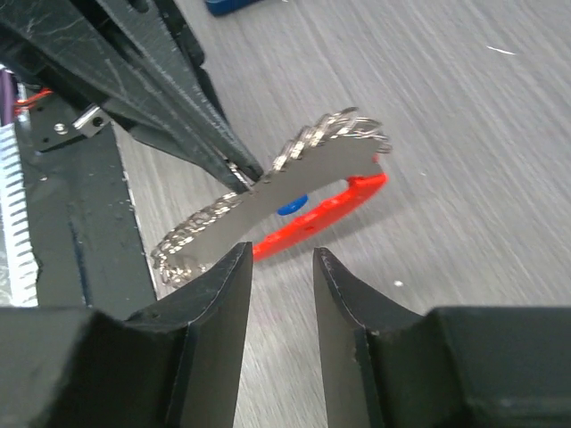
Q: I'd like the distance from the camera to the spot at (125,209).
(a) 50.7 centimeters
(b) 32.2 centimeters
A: b
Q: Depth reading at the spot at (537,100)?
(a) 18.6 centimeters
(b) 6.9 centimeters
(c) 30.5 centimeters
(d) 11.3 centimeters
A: c
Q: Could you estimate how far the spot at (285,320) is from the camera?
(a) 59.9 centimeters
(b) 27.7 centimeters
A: b
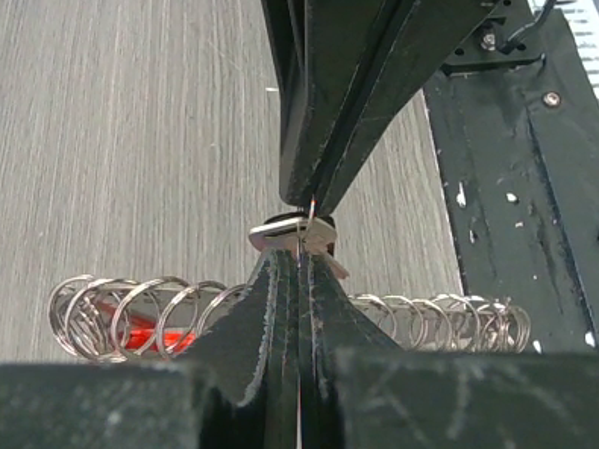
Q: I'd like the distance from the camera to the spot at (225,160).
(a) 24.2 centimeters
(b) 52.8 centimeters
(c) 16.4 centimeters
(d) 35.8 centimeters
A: d
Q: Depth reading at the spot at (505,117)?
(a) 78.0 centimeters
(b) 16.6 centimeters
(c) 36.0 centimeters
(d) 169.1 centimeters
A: c
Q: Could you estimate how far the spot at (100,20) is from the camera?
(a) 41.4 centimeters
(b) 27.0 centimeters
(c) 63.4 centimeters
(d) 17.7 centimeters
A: a
